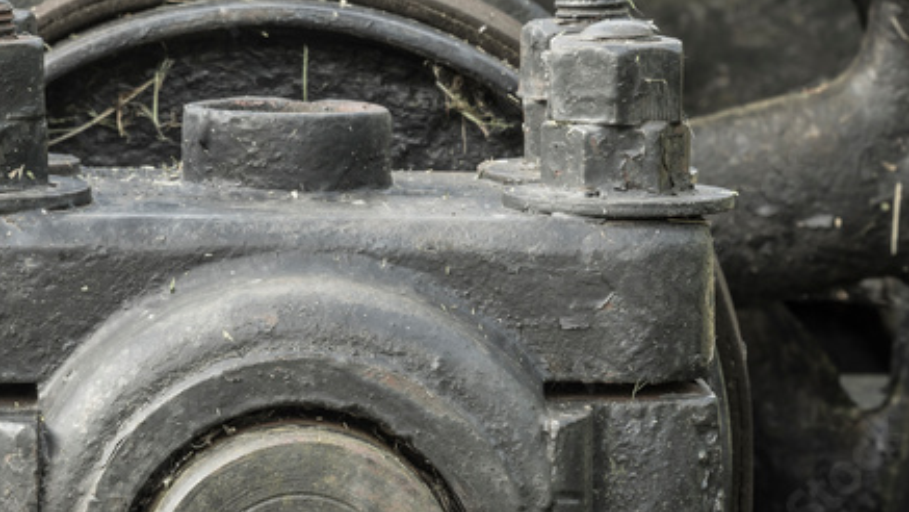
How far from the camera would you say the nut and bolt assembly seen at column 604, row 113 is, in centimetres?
64.6 centimetres
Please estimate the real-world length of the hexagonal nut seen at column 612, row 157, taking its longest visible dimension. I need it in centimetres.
3.5 centimetres
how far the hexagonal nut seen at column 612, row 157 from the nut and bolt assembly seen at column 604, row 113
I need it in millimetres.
9 millimetres
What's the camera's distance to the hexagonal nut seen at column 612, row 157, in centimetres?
64.7 centimetres
